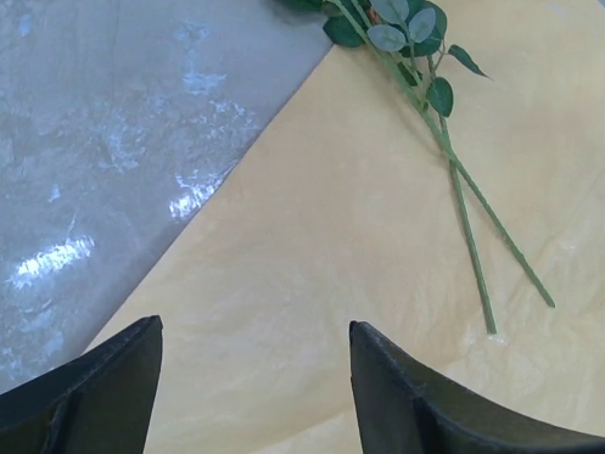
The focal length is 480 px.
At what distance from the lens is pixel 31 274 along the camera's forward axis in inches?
12.40

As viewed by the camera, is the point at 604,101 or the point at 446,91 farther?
the point at 604,101

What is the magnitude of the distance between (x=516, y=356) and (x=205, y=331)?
286mm

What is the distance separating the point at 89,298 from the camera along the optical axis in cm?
32.6

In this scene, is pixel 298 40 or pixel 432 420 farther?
pixel 298 40

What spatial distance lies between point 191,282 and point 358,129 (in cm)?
18.3

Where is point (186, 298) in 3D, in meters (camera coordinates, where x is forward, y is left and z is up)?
(0.338, 0.084, -0.052)

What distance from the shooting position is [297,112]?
0.380 m

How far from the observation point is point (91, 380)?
0.294 ft

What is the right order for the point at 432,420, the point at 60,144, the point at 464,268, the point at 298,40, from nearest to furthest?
the point at 432,420 < the point at 60,144 < the point at 298,40 < the point at 464,268

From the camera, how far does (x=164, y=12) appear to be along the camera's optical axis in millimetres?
355

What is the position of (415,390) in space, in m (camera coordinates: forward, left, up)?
(0.088, -0.021, -0.030)

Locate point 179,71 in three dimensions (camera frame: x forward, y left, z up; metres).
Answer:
(0.356, 0.092, 0.116)

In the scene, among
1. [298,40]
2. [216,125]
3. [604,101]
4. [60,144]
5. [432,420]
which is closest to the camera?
[432,420]

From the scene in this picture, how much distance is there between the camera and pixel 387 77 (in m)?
0.408

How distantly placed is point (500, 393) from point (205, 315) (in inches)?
10.93

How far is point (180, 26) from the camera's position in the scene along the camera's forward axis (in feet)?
1.174

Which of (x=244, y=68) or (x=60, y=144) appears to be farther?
(x=244, y=68)

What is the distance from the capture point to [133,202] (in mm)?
339

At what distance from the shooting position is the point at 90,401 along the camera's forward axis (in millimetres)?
87

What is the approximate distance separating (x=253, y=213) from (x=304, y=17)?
0.546 ft

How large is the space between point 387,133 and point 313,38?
0.098 metres

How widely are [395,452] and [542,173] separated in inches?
16.87
